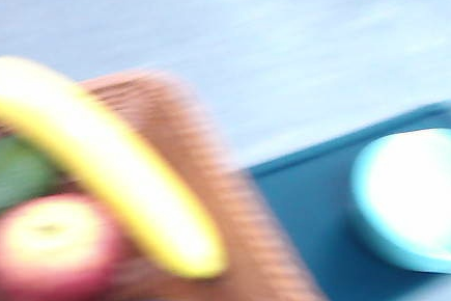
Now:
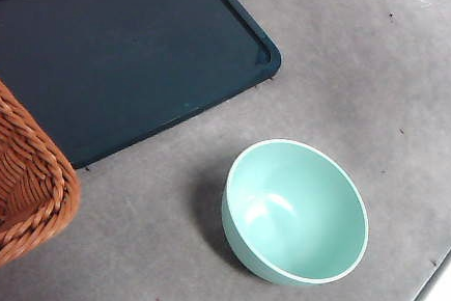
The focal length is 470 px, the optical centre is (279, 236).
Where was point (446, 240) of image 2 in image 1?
out of view
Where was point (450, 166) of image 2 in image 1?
out of view
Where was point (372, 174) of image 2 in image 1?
out of view
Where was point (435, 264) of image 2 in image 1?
out of view
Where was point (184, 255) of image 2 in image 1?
out of view
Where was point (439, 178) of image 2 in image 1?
out of view
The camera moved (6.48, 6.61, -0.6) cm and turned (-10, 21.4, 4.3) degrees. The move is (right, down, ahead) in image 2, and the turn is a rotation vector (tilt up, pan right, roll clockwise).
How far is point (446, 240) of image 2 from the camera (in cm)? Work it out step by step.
Match in image 1: out of view, so can't triangulate
Depth ~ 49.7 cm
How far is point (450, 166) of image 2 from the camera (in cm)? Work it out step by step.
Match in image 1: out of view, so can't triangulate
Depth ~ 55.6 cm
